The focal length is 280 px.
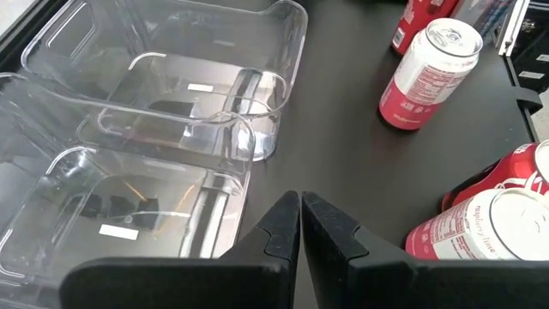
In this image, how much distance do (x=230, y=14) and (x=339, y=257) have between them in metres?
0.36

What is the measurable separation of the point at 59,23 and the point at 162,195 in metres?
0.21

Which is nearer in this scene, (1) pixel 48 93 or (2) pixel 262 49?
(1) pixel 48 93

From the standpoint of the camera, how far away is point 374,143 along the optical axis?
34.8 centimetres

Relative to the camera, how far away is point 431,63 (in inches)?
10.69

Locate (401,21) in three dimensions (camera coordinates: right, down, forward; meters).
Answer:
(0.186, -0.202, 0.409)

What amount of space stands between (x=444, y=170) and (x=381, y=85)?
14.4cm

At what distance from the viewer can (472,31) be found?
276mm

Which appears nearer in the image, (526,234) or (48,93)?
(526,234)

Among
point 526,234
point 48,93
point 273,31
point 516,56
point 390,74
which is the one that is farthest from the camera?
point 516,56

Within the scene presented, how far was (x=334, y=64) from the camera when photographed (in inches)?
16.21

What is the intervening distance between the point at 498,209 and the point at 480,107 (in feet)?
0.85

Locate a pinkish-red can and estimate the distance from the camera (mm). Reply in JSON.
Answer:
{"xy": [426, 73], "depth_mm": 280}

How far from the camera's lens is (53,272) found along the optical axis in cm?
26.3

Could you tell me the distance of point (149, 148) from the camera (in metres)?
0.33

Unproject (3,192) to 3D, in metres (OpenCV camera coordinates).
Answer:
(-0.281, 0.036, 0.283)

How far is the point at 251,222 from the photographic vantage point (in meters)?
0.29

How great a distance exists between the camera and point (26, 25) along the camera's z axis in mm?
405
